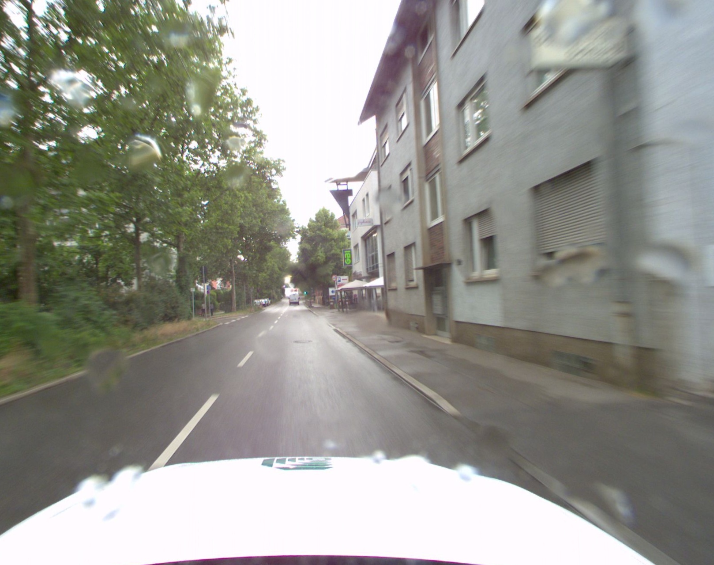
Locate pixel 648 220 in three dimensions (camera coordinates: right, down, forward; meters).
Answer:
(3.54, -0.75, 6.01)

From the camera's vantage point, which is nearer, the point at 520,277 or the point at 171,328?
the point at 520,277

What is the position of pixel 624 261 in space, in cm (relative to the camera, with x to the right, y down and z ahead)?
(349, -26, 639)

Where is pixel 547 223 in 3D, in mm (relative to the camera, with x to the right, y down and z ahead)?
(3269, -1026, 8261)

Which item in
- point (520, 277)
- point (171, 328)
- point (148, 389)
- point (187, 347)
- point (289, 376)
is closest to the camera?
point (148, 389)

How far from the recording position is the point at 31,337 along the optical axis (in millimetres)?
7704

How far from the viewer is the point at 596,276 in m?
6.92

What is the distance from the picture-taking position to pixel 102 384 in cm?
750

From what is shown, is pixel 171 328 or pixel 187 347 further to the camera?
pixel 171 328

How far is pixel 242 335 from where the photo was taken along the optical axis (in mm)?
17556

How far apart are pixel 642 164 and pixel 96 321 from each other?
40.5 feet

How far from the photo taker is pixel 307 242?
62.1 m

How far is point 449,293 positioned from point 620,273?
635 cm

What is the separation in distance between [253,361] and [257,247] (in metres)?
45.0

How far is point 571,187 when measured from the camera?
7.55 metres

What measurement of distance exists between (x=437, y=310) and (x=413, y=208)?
388 cm

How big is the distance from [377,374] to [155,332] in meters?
10.0

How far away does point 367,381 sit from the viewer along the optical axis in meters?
7.62

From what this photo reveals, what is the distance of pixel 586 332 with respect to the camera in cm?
721

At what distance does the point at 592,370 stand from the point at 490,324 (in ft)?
11.3

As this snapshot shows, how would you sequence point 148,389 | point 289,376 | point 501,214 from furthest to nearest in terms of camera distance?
point 501,214
point 289,376
point 148,389

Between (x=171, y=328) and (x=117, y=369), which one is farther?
(x=171, y=328)

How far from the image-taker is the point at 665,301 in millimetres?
5924
